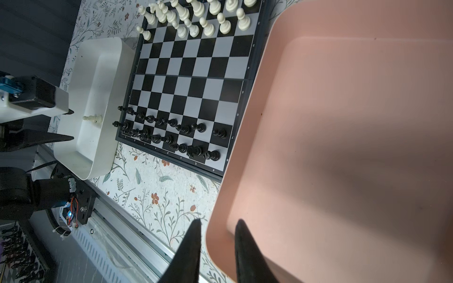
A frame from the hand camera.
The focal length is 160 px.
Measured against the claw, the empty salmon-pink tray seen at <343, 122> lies right.
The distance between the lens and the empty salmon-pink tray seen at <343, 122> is 16.2 centimetres.
